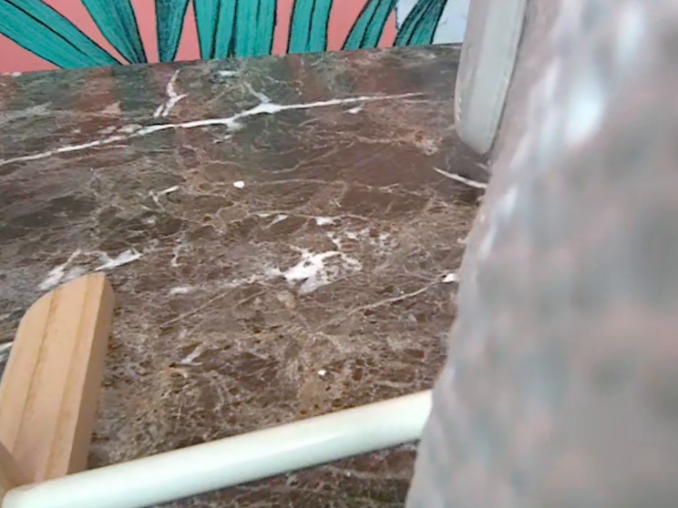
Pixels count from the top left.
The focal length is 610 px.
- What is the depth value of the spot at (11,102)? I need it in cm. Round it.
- Its depth is about 46 cm.
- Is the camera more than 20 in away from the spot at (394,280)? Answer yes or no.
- No.
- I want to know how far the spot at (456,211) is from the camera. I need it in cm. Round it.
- It's 30 cm away.
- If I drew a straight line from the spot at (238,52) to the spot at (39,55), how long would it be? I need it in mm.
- Just about 155 mm.
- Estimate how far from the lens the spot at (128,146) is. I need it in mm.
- Approximately 387 mm.
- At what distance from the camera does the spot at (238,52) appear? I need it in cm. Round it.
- Close to 51 cm.
